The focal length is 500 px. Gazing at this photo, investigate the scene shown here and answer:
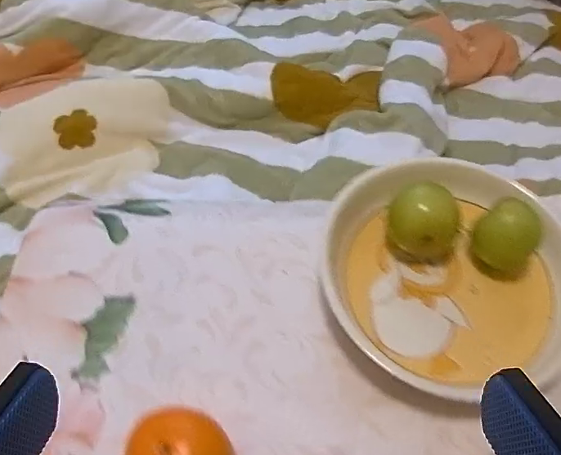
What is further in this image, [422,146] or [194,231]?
[422,146]

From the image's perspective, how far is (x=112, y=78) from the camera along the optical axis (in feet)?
2.407

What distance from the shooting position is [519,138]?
75.3cm

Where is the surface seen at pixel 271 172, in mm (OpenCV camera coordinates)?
(-13, -73, 673)

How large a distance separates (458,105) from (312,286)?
1.946ft

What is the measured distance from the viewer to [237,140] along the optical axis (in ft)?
2.367

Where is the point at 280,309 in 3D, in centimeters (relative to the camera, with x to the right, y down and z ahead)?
(0.0, 5.6, 34.1)

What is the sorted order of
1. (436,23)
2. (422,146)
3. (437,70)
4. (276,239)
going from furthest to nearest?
(436,23) > (437,70) > (422,146) > (276,239)

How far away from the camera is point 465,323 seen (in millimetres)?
329

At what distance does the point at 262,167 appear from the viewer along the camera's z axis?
67.9cm

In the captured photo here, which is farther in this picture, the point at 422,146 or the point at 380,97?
the point at 380,97

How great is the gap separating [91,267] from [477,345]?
11.10 inches

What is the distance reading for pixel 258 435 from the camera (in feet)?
0.934

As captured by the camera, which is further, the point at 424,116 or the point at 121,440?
the point at 424,116

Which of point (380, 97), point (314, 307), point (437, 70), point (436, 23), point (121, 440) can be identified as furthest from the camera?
point (436, 23)

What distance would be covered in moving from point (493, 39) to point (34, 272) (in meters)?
0.903

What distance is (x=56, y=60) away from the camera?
2.563ft

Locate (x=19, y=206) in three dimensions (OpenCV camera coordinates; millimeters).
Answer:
(-368, -30, 645)

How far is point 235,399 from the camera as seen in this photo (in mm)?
299

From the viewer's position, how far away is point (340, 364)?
0.316 meters

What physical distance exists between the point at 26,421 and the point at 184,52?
0.815m

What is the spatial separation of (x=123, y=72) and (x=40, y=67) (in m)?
0.150

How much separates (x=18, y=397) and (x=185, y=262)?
0.276m
